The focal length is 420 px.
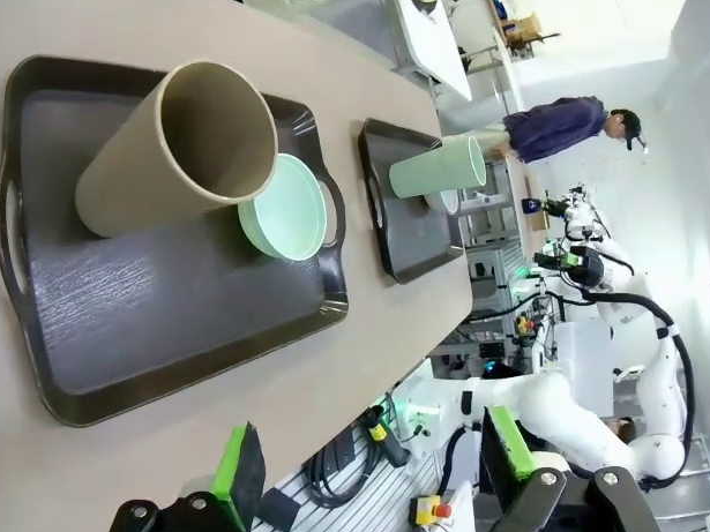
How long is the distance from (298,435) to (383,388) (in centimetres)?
21.2

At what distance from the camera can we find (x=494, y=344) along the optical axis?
235.2cm

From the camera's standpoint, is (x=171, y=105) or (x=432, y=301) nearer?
(x=171, y=105)

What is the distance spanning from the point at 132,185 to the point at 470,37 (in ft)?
14.83

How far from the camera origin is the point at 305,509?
65.0 cm

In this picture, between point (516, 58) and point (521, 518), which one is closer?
point (521, 518)

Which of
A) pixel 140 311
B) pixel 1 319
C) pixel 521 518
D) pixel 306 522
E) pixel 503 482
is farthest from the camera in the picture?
pixel 306 522

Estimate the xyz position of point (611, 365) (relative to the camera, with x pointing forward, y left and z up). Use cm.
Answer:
(207.4, -148.8, -57.0)

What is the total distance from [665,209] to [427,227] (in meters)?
4.28

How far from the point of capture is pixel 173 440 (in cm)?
33.0

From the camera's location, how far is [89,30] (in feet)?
0.94

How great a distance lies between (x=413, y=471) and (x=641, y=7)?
4.95m

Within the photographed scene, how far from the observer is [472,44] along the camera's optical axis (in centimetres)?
384.0

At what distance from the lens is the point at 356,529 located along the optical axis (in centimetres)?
76.3

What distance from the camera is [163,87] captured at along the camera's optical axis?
0.19 m

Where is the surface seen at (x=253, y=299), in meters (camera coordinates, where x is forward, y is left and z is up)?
(0.438, 0.108, -0.035)

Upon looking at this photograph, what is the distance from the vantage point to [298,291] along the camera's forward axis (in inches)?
19.70

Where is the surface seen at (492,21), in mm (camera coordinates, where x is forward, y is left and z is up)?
(3629, -1399, 2510)

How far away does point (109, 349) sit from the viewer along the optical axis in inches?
11.45

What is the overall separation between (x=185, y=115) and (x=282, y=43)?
35.0 cm

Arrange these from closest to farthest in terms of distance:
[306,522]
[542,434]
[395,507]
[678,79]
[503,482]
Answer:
[503,482] → [306,522] → [542,434] → [395,507] → [678,79]

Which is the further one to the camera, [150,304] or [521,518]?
[150,304]

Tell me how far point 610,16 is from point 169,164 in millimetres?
5051
